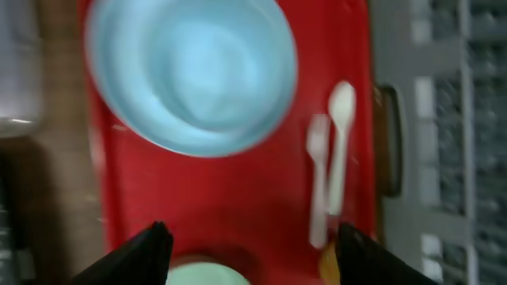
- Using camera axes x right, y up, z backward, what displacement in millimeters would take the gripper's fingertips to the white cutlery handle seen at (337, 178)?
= (101, -8, -213)
